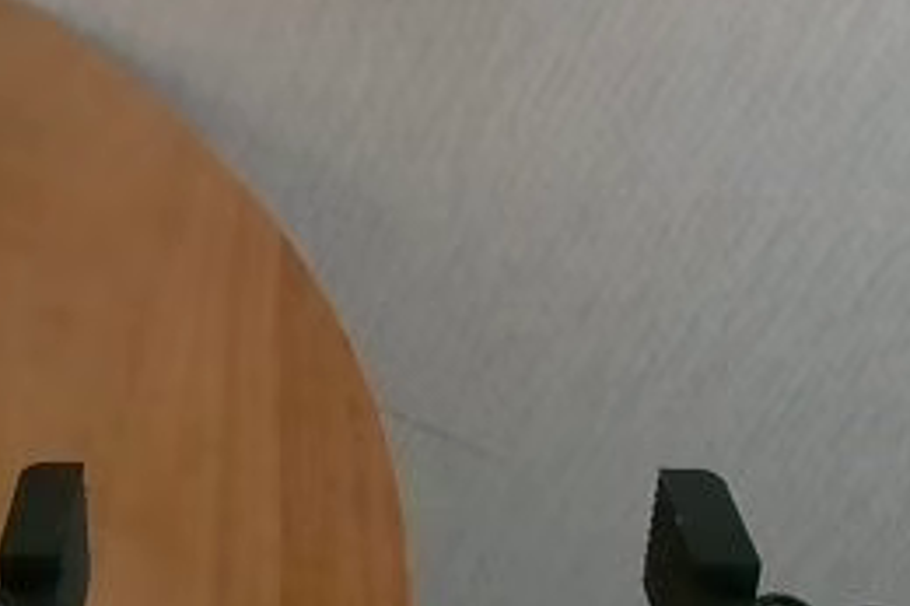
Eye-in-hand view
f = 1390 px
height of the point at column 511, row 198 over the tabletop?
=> Approximately 0.0 inches
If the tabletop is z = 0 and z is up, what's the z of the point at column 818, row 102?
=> Approximately 3.6 inches
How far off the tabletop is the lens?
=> Approximately 9.9 inches
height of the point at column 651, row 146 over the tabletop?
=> Approximately 1.9 inches
